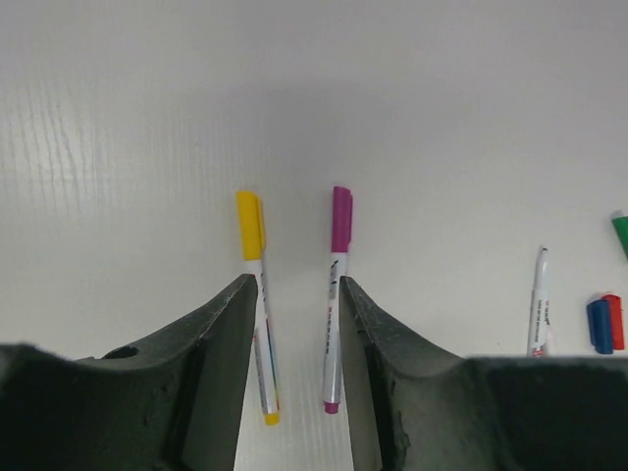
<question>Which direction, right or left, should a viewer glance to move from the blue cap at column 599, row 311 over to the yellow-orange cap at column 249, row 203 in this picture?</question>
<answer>Left</answer>
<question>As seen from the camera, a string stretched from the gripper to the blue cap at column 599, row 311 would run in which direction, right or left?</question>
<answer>Right</answer>
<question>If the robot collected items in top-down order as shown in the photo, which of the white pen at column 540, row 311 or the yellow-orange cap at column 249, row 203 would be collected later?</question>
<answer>The white pen</answer>
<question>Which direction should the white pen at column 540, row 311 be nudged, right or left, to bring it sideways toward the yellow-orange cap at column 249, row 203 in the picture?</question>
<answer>Left</answer>
